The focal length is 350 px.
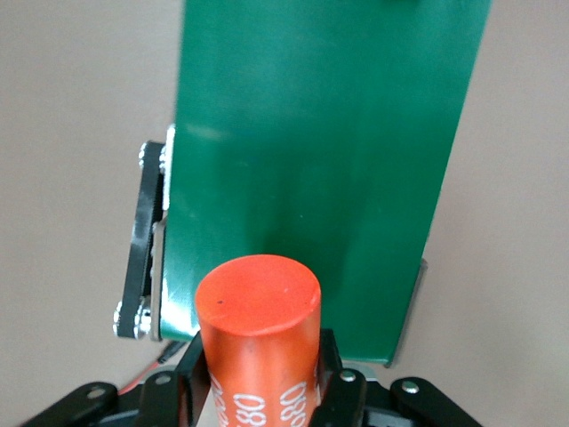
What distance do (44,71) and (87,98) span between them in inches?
1.26

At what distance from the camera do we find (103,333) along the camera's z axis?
0.288m

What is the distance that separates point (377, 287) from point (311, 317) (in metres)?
0.096

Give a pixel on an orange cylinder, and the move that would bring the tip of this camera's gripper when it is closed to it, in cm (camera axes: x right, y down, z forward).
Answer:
(258,320), offset (0.1, -2.7, -4.8)

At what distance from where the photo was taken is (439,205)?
0.266 metres

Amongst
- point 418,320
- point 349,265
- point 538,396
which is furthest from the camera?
point 538,396

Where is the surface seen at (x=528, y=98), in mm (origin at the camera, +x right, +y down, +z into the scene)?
(175, -86, 247)

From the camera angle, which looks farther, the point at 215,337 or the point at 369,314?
the point at 369,314

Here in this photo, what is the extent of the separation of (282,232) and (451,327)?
195 millimetres

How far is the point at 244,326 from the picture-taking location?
0.375ft

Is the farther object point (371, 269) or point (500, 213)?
point (500, 213)

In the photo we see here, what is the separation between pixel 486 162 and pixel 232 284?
22.3cm

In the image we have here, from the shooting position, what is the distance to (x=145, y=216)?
214 millimetres

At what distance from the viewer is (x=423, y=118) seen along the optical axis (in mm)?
179

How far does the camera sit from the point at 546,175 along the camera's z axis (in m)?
0.262

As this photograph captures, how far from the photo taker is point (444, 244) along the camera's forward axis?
10.81 inches

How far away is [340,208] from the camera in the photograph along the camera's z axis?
0.193 m

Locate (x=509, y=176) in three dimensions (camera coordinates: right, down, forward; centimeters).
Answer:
(17.1, -3.1, 26.2)
